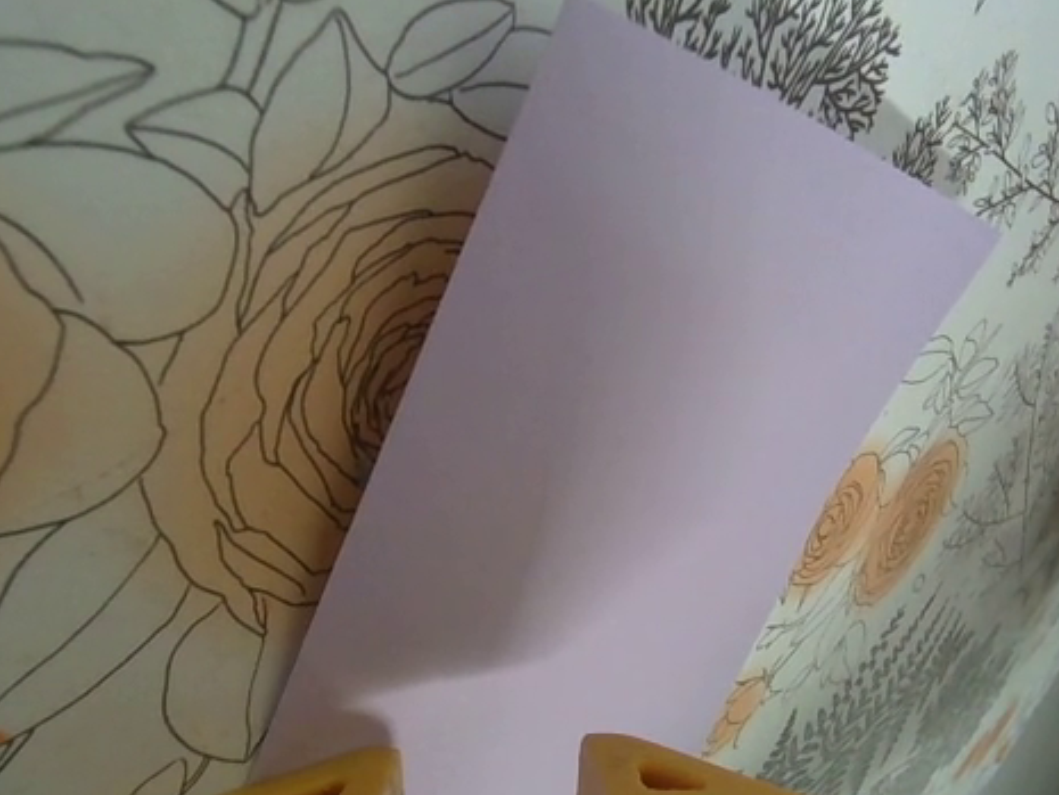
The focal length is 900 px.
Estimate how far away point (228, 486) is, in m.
0.06
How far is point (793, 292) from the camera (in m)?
0.10
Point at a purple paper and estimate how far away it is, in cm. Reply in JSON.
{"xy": [698, 290], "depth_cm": 8.6}
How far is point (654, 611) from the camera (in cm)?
11.4
